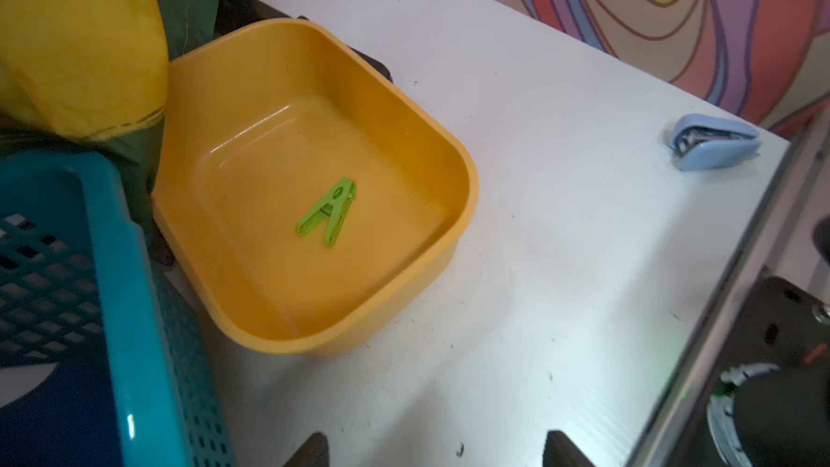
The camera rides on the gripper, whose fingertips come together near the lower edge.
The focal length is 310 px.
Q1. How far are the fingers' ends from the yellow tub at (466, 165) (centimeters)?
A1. Distance is 14.8 cm.

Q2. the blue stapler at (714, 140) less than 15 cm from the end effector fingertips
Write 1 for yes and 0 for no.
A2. 0

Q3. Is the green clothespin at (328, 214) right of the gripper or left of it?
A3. I'd say left.

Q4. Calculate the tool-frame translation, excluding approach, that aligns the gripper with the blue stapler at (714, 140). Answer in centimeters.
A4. It's 22.5 cm right and 6.6 cm up.

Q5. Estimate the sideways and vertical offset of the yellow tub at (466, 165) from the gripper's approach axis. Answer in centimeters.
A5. It's 1.8 cm right and 5.9 cm up.

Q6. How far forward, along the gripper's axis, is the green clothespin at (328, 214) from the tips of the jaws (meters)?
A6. 0.177 m from the fingertips.

